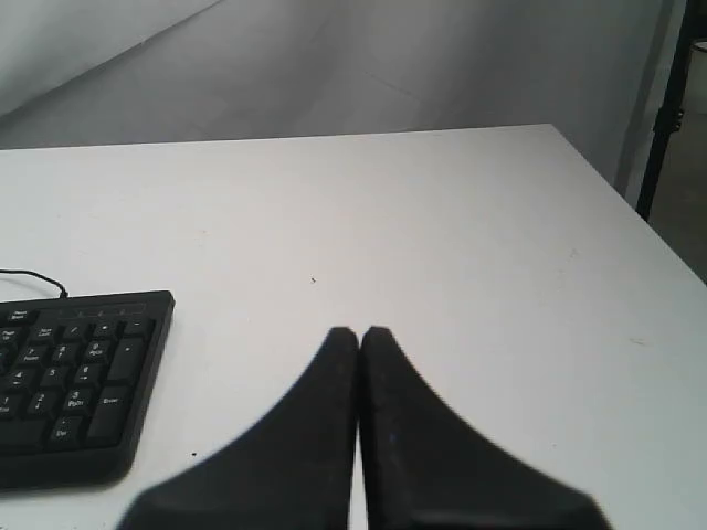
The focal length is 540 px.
**So is the keyboard at (76, 381) left of the fingers, or right of them? Tell me briefly.**
That's left.

**What is the projected distance from the fingertips to the keyboard at (76, 381) along the approach direction, in cm? Tell me briefly.**
17.1 cm ahead.

